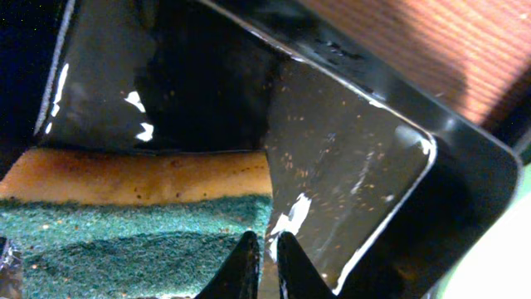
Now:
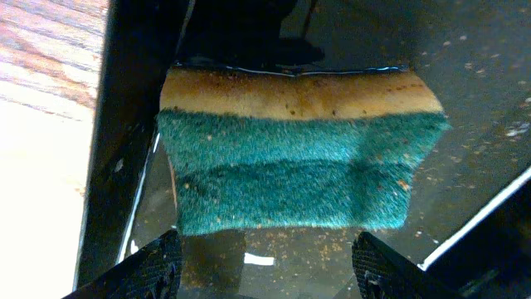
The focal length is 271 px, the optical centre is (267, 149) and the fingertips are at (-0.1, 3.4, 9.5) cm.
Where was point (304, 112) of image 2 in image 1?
[151, 195]
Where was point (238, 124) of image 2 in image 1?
[77, 213]
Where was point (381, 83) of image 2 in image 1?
[230, 164]
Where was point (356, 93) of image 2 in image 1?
[204, 175]
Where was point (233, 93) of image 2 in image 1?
[84, 178]
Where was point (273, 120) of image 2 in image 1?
[117, 205]
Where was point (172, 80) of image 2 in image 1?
[20, 167]
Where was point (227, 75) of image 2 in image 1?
[85, 158]
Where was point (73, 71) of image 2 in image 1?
out of view
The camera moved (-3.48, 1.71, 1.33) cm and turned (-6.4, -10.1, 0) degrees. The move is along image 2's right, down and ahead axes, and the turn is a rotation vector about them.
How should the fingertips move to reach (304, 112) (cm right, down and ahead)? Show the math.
In image 1: (151, 195)
Lens distortion: small
Corrected for the turn = (151, 195) rotated by (6.4, 10.1, 0) degrees = (205, 163)
Shift in x = 205 - 304 = -99 px
Pixels from centre = 205 - 267 = -62 px
Depth = (focal length * move right - pixels from centre * move ahead) / shift = (271 * (-3.48) - (-62) * 1.33) / (-99) = (-943.08 - (-82.46)) / (-99) = -860.62 / (-99) = 8.7 cm
Right of the camera = (x - centre x) * depth / focal length = (304 - 267) * 8.7 / 271 = 1.2 cm
Down from the camera = (y - centre y) * depth / focal length = (112 - 149) * 8.7 / 271 = -1.2 cm
Offset = (right, down, depth) - fingertips = (1.2, -1.2, 8.7) - (-0.1, 3.4, 9.5) = (1.3, -4.6, -0.8) cm
Would closing now pinch that exact spot? no
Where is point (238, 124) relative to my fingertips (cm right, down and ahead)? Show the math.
In image 1: (77, 213)
Lens distortion: small
Corrected for the turn = (77, 213) rotated by (6.4, 10.1, 0) degrees = (144, 177)
Shift in x = 144 - 238 = -94 px
Pixels from centre = 144 - 267 = -123 px
Depth = (focal length * move right - pixels from centre * move ahead) / shift = (271 * (-3.48) - (-123) * 1.33) / (-94) = (-943.08 - (-163.59)) / (-94) = -779.49 / (-94) = 8.3 cm
Right of the camera = (x - centre x) * depth / focal length = (238 - 267) * 8.3 / 271 = -0.9 cm
Down from the camera = (y - centre y) * depth / focal length = (124 - 149) * 8.3 / 271 = -0.8 cm
Offset = (right, down, depth) - fingertips = (-0.9, -0.8, 8.3) - (-0.1, 3.4, 9.5) = (-0.8, -4.2, -1.2) cm
Would closing now pinch that exact spot? no
